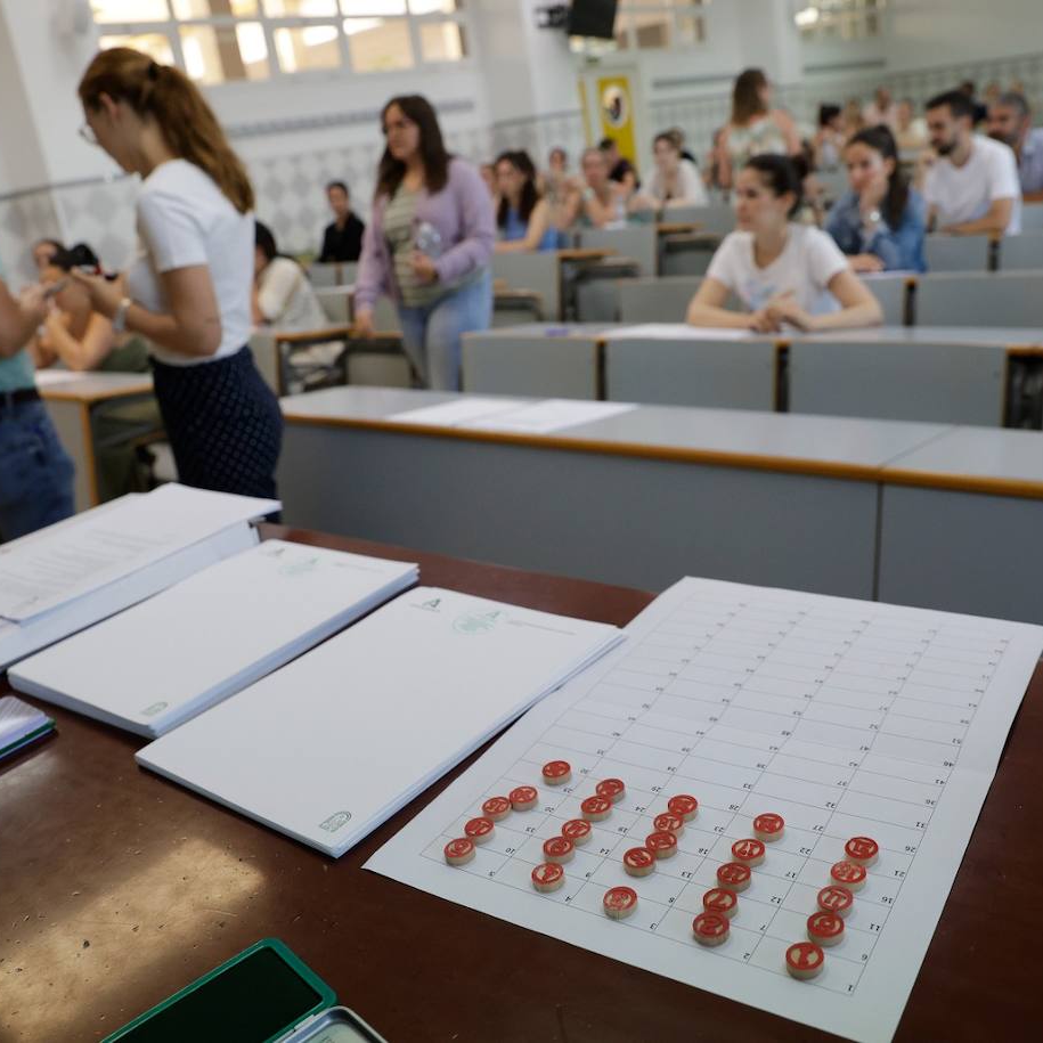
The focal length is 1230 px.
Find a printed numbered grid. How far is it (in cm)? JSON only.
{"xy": [752, 755], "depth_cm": 71.9}
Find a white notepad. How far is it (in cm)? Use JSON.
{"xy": [375, 715], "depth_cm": 78.4}
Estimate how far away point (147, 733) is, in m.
0.804
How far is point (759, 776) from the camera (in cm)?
70.3
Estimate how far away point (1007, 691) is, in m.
0.744
